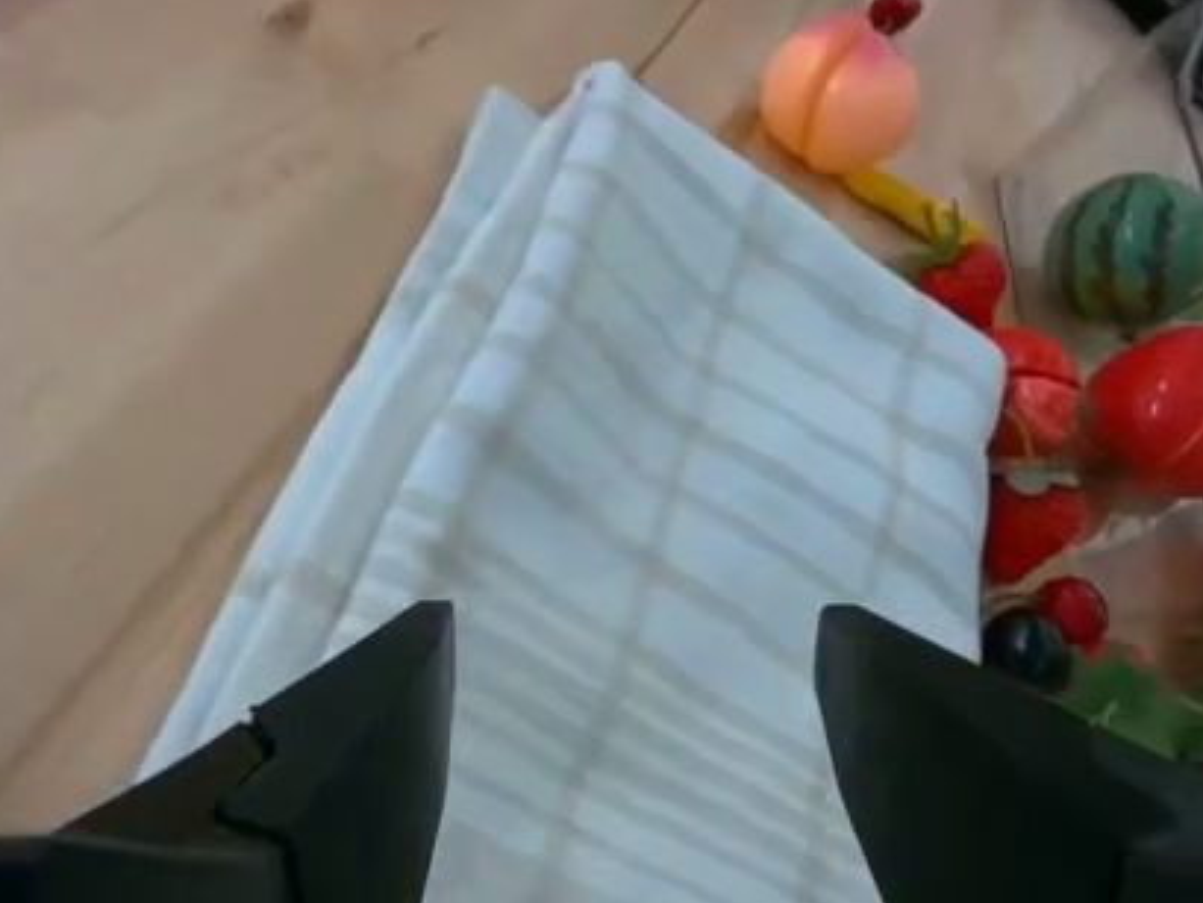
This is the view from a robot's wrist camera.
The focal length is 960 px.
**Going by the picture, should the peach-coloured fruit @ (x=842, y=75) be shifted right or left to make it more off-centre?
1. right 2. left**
1.

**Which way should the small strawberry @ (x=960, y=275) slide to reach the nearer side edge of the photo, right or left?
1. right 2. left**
1.

